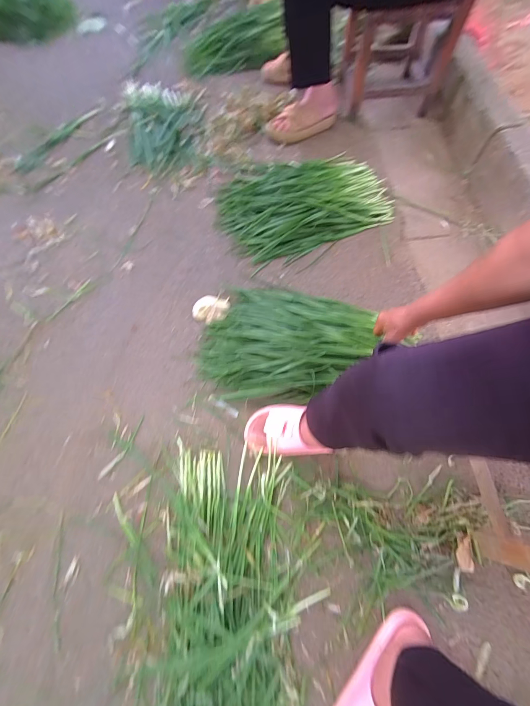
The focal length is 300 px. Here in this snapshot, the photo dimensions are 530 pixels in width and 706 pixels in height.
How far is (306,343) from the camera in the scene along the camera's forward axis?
0.635m

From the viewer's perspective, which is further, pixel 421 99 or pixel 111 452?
pixel 421 99

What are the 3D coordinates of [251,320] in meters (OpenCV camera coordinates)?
(-0.032, -0.076, 0.707)

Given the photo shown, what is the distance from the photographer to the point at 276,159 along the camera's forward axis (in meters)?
1.001

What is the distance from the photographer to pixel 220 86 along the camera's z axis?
118.1 centimetres

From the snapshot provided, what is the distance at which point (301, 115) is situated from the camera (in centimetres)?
102.1

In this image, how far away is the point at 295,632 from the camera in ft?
1.683

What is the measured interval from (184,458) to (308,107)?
1.158 meters

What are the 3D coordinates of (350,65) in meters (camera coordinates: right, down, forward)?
(0.332, -1.114, 1.166)

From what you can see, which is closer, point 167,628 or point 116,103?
point 167,628

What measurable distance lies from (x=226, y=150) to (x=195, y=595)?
121.5cm

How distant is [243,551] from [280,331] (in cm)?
43.1

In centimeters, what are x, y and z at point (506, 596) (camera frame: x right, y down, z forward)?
(42.5, 42.9, 53.1)

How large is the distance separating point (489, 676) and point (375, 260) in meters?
0.850

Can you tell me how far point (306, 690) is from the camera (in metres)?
0.484

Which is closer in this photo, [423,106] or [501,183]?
[501,183]

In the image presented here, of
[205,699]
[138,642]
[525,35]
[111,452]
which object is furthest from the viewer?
[525,35]

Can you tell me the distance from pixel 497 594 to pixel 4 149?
1900 millimetres

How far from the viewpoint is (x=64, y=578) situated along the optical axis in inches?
22.16

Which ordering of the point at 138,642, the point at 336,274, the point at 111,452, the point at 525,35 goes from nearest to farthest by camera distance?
1. the point at 138,642
2. the point at 111,452
3. the point at 336,274
4. the point at 525,35

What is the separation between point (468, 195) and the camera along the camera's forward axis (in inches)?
36.31

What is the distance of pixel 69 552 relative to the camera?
1.895 feet

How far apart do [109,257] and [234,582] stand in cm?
84.7
